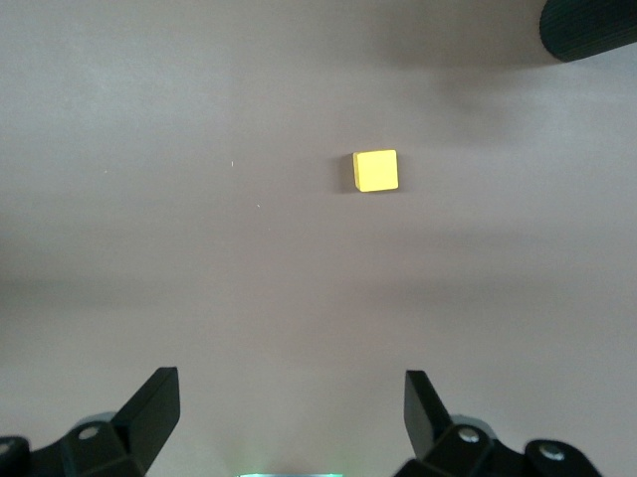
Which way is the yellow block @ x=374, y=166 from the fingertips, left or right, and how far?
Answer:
8.2 centimetres right
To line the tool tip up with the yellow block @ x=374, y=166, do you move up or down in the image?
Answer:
up
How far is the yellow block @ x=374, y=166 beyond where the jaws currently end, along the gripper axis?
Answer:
34.1 centimetres
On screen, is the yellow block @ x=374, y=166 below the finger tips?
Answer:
no
